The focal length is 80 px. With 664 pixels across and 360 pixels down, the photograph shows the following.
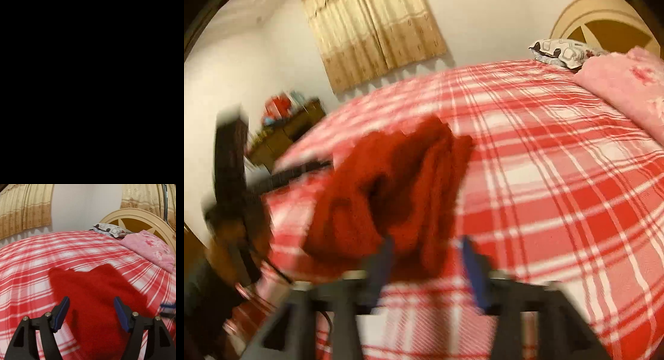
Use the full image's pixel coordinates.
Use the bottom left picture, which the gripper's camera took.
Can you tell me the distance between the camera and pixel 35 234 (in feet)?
4.76

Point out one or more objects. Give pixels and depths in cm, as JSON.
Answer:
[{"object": "cream headboard", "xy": [140, 215], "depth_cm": 73.8}]

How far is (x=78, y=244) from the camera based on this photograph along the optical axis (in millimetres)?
579

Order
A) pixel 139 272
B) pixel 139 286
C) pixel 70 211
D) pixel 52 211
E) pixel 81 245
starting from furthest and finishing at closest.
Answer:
pixel 70 211 > pixel 52 211 > pixel 81 245 > pixel 139 272 > pixel 139 286

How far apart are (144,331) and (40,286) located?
1.059ft

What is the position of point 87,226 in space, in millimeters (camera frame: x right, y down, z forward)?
(-26, -1206, 1952)

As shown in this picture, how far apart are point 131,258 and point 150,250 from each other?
0.22 meters

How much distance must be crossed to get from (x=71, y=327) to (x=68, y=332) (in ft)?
0.05

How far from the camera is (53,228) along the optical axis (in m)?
1.60

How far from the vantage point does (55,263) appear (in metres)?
0.35

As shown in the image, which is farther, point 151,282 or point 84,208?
point 84,208

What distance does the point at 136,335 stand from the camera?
41 millimetres

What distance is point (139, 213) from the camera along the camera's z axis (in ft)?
2.41

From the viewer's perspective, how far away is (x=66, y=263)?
0.35 m

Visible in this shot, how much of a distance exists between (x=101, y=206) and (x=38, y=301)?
6.173 ft

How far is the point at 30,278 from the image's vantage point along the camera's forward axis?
0.25 m

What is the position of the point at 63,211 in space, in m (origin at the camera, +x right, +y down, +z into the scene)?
(-0.574, -1.395, 1.469)

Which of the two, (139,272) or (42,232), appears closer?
(139,272)
